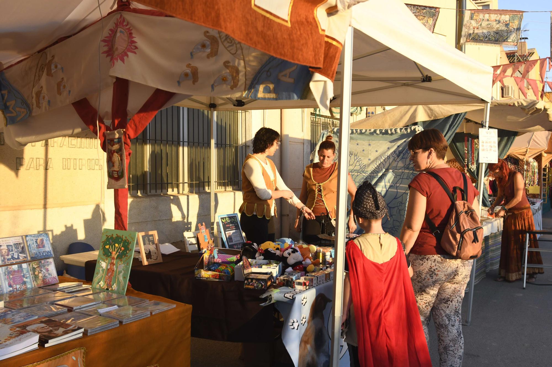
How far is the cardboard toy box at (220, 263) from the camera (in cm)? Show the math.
Edges: (196, 264), (235, 264)
Physical size ≈ 27.2 cm
Apparent size = 235 − 196 = 39 px
Focal length ≈ 450 px
Distance = focal length × physical size ÷ apparent size = 450 × 27.2 ÷ 39 = 313.8 cm
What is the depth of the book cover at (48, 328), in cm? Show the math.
Edges: (13, 326), (83, 330)
Physical size ≈ 31.6 cm
Apparent size = √((83 − 13)² + (330 − 326)²) = 70 px
Distance = focal length × physical size ÷ apparent size = 450 × 31.6 ÷ 70 = 203.1 cm
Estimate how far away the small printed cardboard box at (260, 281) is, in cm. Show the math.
Edges: (244, 280), (273, 281)
Physical size ≈ 18.1 cm
Apparent size = √((273 − 244)² + (281 − 280)²) = 29 px
Distance = focal length × physical size ÷ apparent size = 450 × 18.1 ÷ 29 = 280.9 cm
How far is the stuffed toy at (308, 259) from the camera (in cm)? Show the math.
Edges: (301, 244), (311, 271)
Physical size ≈ 21.6 cm
Apparent size = √((311 − 301)² + (271 − 244)²) = 29 px
Distance = focal length × physical size ÷ apparent size = 450 × 21.6 ÷ 29 = 335.2 cm
